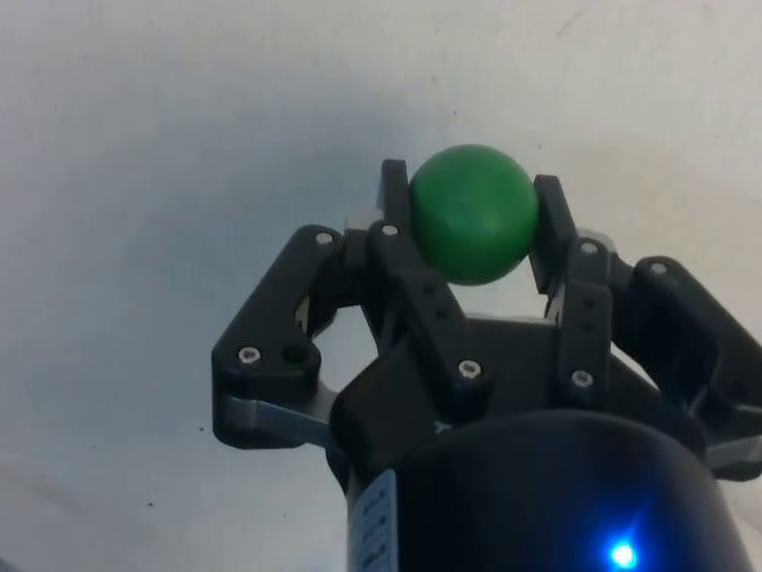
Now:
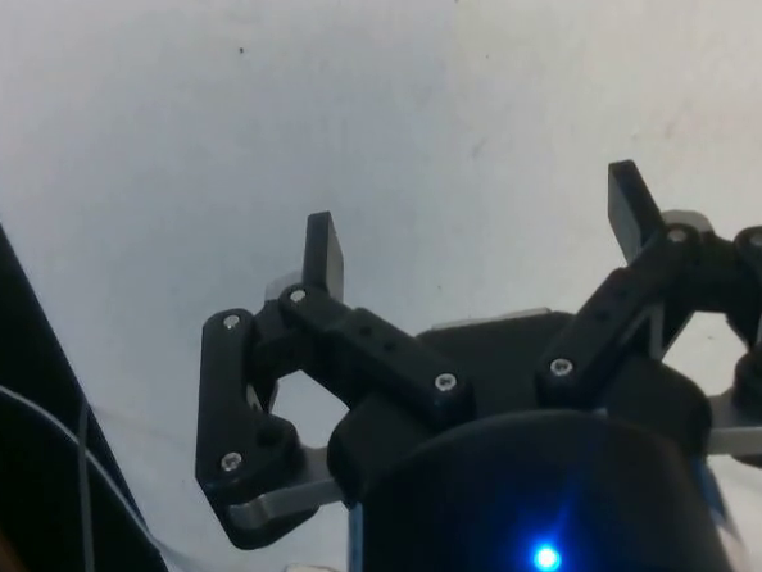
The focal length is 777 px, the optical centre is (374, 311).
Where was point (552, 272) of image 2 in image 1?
[616, 223]
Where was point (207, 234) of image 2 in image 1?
[144, 102]
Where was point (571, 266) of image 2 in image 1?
[643, 217]
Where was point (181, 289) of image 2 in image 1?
[88, 187]
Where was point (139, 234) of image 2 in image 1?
[37, 89]
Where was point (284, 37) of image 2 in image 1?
out of view
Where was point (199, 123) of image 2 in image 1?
out of view
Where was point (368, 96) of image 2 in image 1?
out of view
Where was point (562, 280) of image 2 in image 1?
[626, 236]
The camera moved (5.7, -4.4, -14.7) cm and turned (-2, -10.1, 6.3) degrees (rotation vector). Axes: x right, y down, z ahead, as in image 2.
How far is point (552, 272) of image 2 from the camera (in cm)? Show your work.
Same point in image 1: (616, 223)
Lens distortion: small
With the camera's turn undone = (616, 223) rotated by (2, 10.1, -6.3) degrees = (764, 152)
Disparity in x = 764 − 552 = 212 px
Pixels from centre = 764 − 374 = 390 px
Depth = (focal length × move right − pixels from centre × move ahead) / disparity = (777 × 5.7 − 390 × (-14.7)) / 212 = (4428.9 − (-5733)) / 212 = 10161.9 / 212 = 47.9 cm
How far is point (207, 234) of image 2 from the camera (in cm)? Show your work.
Same point in image 1: (144, 102)
Lens distortion: small
With the camera's turn undone = (144, 102) rotated by (2, 10.1, -6.3) degrees = (263, 100)
Disparity in y = 100 − 234 = -134 px
Pixels from centre = 100 − 311 = -211 px
Depth = (focal length × move down − pixels from centre × move ahead) / disparity = (777 × (-4.4) − (-211) × (-14.7)) / (-134) = (-3418.8 − 3101.7) / (-134) = -6520.5 / (-134) = 48.7 cm
